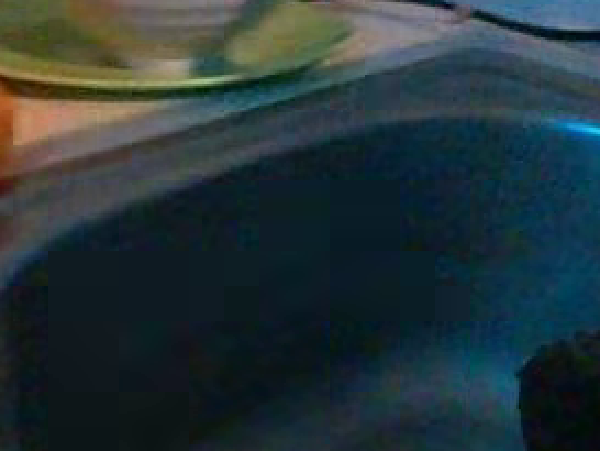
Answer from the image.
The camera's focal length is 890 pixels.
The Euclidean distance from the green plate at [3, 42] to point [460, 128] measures 25 cm.
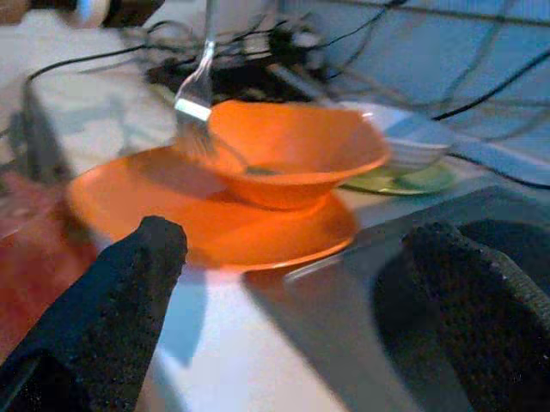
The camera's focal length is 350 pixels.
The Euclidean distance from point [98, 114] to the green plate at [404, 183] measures 42 cm.
